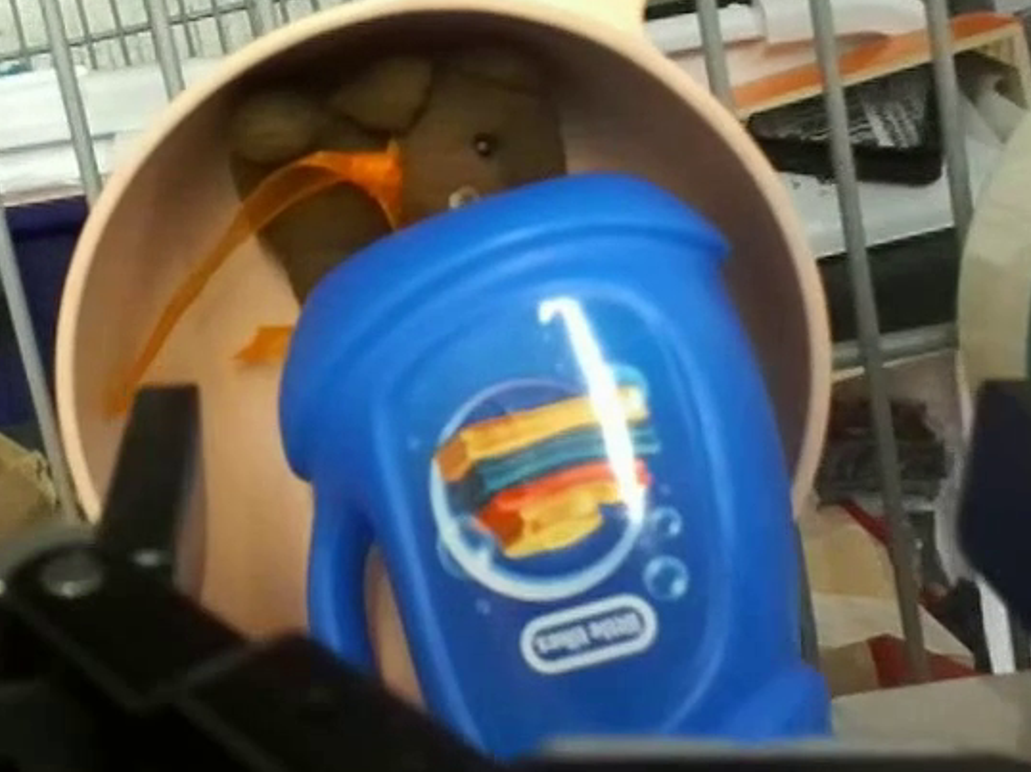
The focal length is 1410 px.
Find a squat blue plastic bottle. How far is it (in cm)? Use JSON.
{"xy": [533, 449], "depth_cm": 19.3}
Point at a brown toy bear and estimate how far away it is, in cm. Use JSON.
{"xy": [457, 104], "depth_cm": 22.7}
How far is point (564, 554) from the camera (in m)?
0.188
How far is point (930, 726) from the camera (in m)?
0.265
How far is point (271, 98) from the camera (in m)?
0.224
